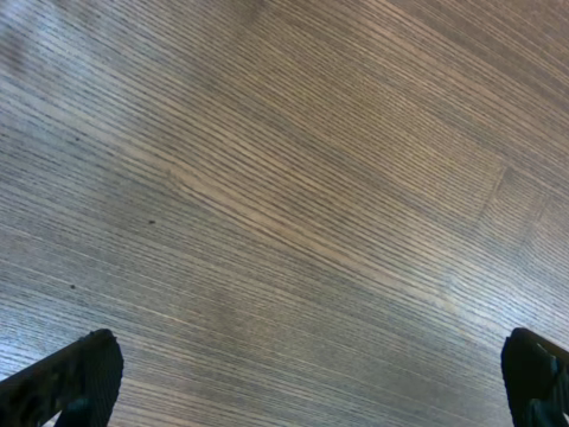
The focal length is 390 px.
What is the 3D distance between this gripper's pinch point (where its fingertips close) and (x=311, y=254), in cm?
10.9

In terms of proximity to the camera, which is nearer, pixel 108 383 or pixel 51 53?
pixel 108 383

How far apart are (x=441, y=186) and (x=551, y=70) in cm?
10.2

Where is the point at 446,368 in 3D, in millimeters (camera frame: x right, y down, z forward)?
(97, 93, 223)

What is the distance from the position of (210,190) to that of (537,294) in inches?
8.22

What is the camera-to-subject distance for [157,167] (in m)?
0.19

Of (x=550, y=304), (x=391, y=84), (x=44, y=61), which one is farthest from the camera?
(x=550, y=304)

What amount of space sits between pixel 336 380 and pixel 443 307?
0.247 ft

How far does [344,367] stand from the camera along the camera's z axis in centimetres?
21.2

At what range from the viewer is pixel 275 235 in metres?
0.20

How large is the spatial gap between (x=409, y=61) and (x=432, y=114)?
3.1cm

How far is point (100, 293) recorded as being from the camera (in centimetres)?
18.8

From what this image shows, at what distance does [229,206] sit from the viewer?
0.19 m

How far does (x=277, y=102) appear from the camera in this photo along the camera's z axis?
19.5 centimetres

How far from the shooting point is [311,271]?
0.20 meters

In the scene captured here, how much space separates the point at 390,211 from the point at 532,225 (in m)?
0.10

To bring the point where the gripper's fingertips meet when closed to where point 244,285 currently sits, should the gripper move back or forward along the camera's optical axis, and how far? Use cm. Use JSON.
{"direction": "forward", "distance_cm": 10.4}

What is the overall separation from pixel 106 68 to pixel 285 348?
162 millimetres

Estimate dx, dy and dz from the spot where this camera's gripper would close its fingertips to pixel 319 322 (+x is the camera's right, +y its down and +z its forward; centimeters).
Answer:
(1.3, 2.5, 11.2)

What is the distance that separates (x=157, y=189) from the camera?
188 mm

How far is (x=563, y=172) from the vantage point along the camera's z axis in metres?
0.23

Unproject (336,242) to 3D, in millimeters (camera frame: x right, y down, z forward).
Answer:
(28, 16, 205)

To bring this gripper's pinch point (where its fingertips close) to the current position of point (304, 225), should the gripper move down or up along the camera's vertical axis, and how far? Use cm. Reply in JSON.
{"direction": "up", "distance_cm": 2.7}

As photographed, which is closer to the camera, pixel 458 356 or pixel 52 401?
pixel 52 401

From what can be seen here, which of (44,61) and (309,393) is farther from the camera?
(309,393)

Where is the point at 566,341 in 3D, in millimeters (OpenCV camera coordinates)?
(184, 84, 236)

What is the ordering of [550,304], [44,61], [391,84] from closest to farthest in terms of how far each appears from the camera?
[44,61], [391,84], [550,304]
